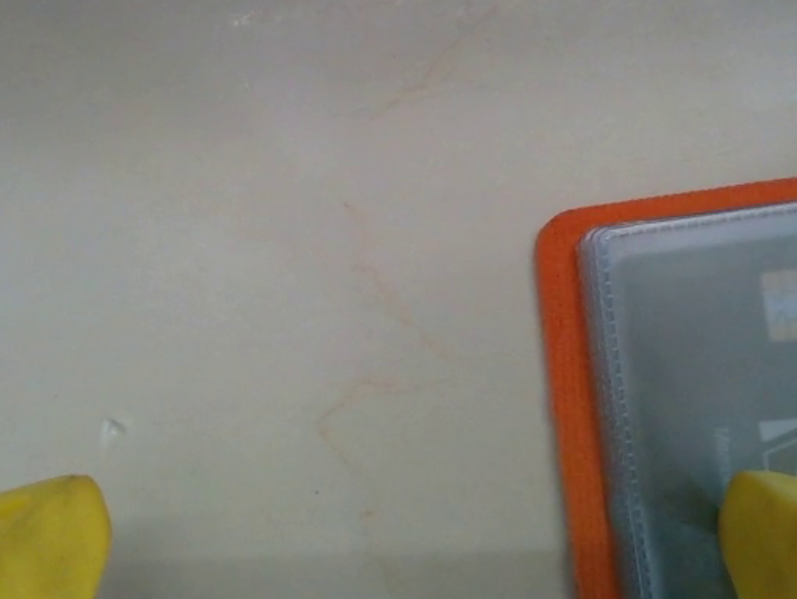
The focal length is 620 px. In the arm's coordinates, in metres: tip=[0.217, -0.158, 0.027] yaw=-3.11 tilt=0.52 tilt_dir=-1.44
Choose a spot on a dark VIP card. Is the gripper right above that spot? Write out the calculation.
Dark VIP card: at (746, 326)
Where the gripper would land: (416, 481)
Gap right in the image: about 0.055 m
Gap up in the image: about 0.026 m
Image right, in the arm's axes = (cos(yaw), sin(yaw)) = (cos(-3.11), sin(-3.11)) = (-1.000, -0.032)
Image up, in the arm's axes = (-sin(yaw), cos(yaw)) = (0.032, -1.000)
Move = gap right * image right + gap up * image up = 0.055 * (-1.000, -0.032) + 0.026 * (0.032, -1.000) = (-0.054, -0.028) m
Goal = tip + move = (0.217, -0.158) + (-0.054, -0.028) = (0.163, -0.186) m
Length of the move = sqrt((-0.054)^2 + (-0.028)^2) = 0.061 m
Lined up (within 0.02 m)? 0.061 >= 0.02, so no
